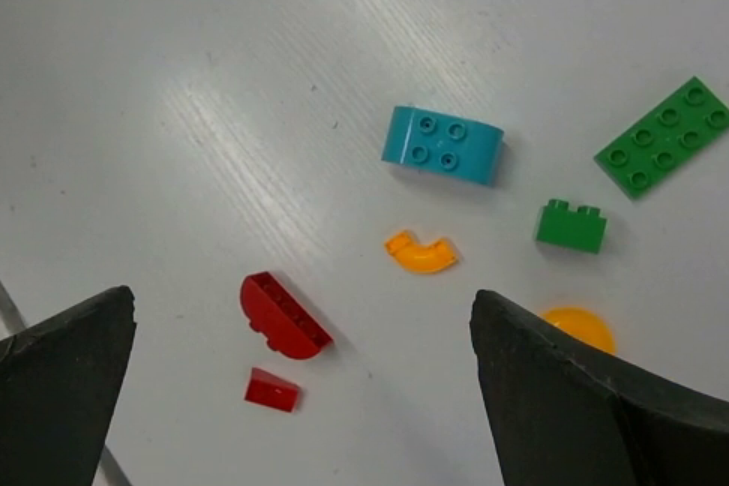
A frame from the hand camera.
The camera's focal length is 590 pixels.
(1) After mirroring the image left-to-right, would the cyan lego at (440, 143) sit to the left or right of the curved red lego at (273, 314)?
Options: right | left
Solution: left
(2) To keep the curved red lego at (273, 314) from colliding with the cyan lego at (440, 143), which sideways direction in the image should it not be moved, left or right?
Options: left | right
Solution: right
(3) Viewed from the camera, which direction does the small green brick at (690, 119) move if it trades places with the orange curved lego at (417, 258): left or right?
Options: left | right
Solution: left
